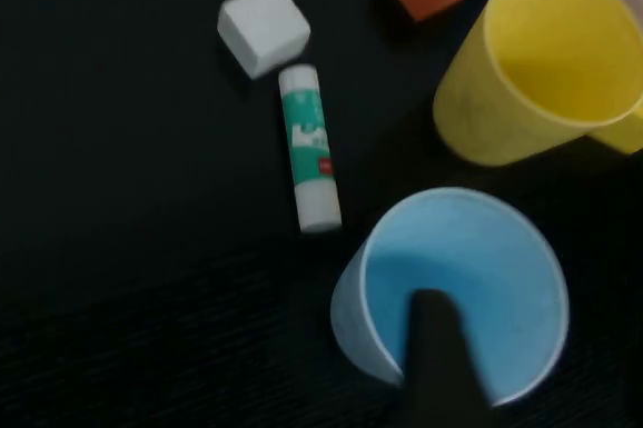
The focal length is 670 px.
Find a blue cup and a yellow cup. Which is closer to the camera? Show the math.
Blue cup: pixel (487, 278), depth ≈ 29.3 cm
Yellow cup: pixel (537, 61), depth ≈ 34.9 cm
Comparison: 29.3 < 34.9
Closer: blue cup
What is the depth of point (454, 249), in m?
0.301
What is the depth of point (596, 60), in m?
0.317
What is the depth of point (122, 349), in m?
0.300
